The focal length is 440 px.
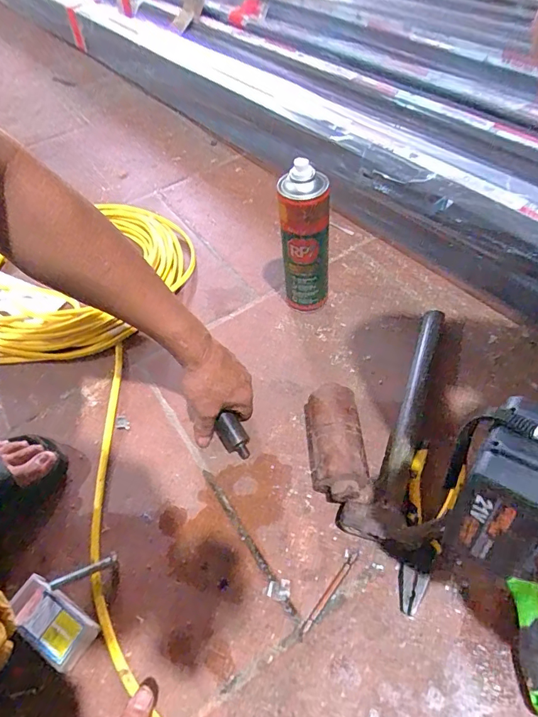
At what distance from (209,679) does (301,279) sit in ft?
1.533

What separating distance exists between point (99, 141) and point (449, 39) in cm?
79.9

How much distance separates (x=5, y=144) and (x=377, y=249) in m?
0.570

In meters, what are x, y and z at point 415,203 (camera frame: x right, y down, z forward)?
(0.228, -0.240, 0.683)

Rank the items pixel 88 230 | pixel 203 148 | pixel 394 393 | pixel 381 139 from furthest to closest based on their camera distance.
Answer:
pixel 203 148
pixel 381 139
pixel 394 393
pixel 88 230

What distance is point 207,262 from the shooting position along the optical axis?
76.4 centimetres

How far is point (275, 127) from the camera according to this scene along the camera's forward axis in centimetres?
86.7

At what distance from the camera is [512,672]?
0.392 metres

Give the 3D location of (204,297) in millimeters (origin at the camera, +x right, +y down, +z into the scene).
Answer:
(-104, -99, 716)

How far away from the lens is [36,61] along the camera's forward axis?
148.8 centimetres

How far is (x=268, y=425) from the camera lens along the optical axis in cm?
56.5

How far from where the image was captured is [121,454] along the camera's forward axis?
1.839ft

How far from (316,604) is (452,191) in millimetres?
558

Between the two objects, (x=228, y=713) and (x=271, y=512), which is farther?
(x=271, y=512)

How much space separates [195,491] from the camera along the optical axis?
0.522 metres

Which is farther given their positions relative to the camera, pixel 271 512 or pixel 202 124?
pixel 202 124

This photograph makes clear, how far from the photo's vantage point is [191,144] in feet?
3.341

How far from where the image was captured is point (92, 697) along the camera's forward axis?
40.9 centimetres

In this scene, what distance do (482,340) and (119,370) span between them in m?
0.517

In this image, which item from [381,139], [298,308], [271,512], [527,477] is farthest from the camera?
[381,139]

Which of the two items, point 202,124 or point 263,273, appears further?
point 202,124

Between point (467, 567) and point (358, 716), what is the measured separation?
165 mm

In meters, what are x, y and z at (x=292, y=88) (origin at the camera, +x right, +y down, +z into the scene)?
(0.047, -0.541, 0.882)
